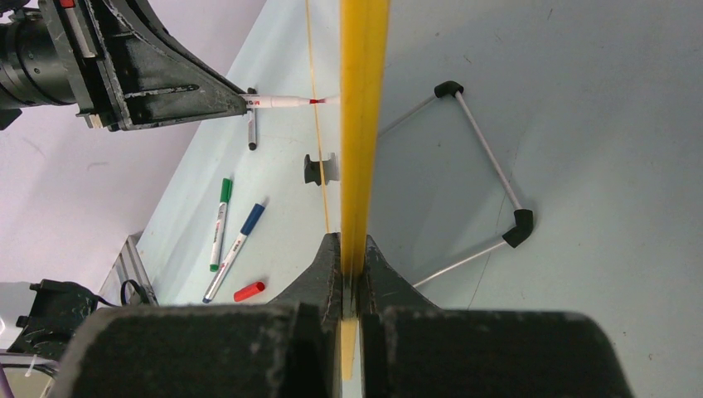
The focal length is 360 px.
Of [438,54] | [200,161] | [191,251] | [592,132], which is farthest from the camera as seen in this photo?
[200,161]

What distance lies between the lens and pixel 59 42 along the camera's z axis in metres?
0.222

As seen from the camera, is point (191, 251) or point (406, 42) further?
point (191, 251)

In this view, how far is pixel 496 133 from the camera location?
262 millimetres

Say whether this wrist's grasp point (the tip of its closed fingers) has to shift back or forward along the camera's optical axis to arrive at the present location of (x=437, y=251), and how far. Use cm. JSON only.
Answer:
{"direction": "forward", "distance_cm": 10.9}

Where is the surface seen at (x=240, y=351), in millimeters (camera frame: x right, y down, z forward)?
(-10, 14, 32)

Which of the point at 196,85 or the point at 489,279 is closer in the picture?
the point at 489,279

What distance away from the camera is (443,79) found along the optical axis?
0.318 meters

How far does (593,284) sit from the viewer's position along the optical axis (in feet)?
0.621

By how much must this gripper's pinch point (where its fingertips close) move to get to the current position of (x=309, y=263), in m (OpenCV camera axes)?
(-0.043, 0.044, 0.198)

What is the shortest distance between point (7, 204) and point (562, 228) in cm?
85.8

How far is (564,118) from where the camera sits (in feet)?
0.761

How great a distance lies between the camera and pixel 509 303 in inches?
8.42

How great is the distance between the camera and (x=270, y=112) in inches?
20.79

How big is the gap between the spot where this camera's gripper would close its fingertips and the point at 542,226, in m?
0.134

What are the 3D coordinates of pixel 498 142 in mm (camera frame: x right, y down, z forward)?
(105, -42, 258)

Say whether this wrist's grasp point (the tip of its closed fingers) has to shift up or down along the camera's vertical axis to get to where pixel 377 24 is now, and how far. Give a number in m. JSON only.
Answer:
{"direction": "up", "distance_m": 0.044}

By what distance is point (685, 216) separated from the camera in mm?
175

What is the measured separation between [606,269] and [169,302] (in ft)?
1.776

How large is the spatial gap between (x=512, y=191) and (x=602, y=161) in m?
0.052

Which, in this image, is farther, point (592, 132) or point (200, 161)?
point (200, 161)

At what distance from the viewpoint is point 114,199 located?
735 mm

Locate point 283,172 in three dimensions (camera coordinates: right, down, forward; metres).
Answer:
(-0.088, -0.034, 0.441)

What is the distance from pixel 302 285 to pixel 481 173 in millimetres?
203

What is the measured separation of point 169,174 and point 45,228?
0.241 metres

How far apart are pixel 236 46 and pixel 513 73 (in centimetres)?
68.5

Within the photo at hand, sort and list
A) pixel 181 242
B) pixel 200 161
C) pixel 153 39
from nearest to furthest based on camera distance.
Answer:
pixel 153 39
pixel 181 242
pixel 200 161
